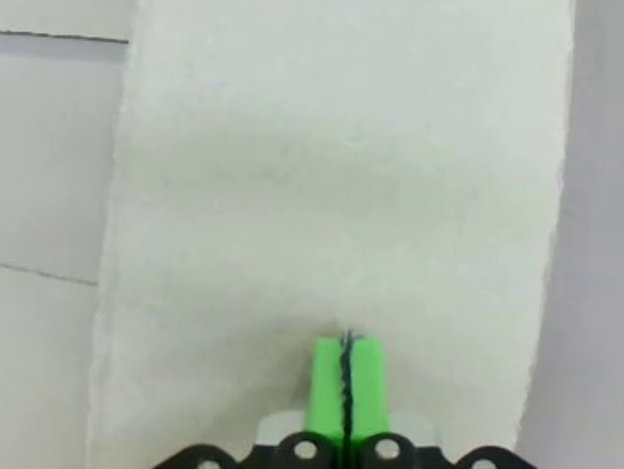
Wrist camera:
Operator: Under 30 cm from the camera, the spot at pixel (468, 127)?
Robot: yes
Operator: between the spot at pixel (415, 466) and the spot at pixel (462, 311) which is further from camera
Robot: spot at pixel (462, 311)
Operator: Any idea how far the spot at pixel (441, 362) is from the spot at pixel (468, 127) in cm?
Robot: 5.5
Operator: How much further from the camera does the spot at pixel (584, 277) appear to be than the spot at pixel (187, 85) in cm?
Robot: 11.4
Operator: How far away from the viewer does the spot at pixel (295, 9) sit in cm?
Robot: 13.6
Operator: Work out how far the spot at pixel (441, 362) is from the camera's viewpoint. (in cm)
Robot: 14.4
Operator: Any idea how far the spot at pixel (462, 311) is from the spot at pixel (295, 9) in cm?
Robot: 7.9
